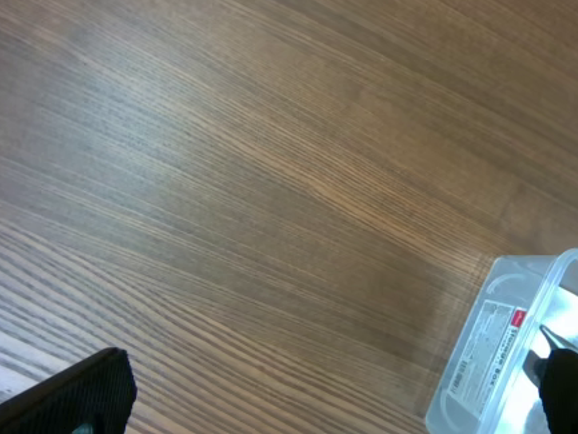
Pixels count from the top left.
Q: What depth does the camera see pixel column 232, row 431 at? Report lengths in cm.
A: The camera is 34.1cm from pixel column 232, row 431.
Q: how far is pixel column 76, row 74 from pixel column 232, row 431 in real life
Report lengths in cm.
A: Estimated: 29.4cm.
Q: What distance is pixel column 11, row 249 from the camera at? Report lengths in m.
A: Its depth is about 0.333m.
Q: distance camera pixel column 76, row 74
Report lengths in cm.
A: It's 33.8cm away.
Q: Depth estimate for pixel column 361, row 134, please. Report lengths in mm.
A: Approximately 352mm.
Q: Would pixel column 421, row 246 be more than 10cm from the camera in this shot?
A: yes
